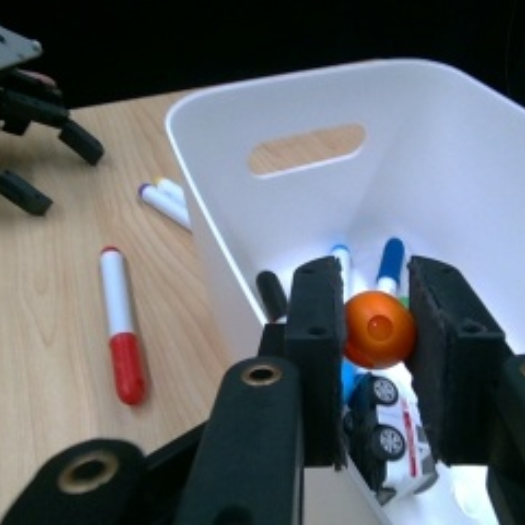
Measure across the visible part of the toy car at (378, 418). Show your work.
Real size ≈ 6.0 cm
Edges: (364, 375), (404, 496)
Apparent size = √((404 − 364)² + (496 − 375)²) = 127 px
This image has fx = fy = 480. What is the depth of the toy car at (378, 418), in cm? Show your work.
Distance from the camera = focal length × real size / apparent size = 480 × 6.0 / 127 = 22.7 cm
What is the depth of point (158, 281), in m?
0.35
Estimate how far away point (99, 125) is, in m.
0.49
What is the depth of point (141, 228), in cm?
38.9
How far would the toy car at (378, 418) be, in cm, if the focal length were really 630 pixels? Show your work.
Distance from the camera = focal length × real size / apparent size = 630 × 6.0 / 127 = 29.8 cm
